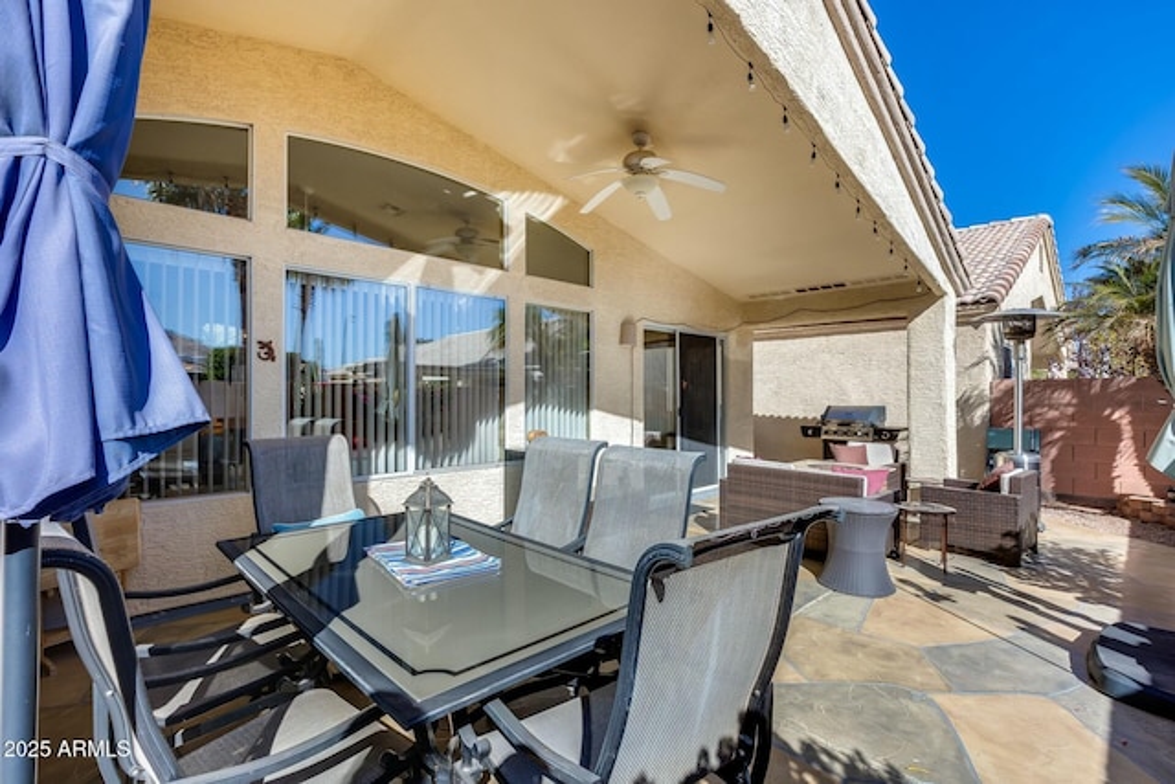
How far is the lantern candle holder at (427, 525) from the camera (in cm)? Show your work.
Edge pixels: (428, 476), (428, 564)
True span ≈ 35.1 cm
Span in the image = 564 − 476 = 88 px
Focal length ≈ 540 px
Depth = focal length × true span / span in the image = 540 × 35.1 / 88 = 215.4 cm
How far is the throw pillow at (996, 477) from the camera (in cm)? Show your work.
Edge pixels: (1010, 460), (986, 491)
True span ≈ 34.5 cm
Span in the image = √((1010 − 986)² + (491 − 460)²) = 39 px
Depth = focal length × true span / span in the image = 540 × 34.5 / 39 = 477.7 cm
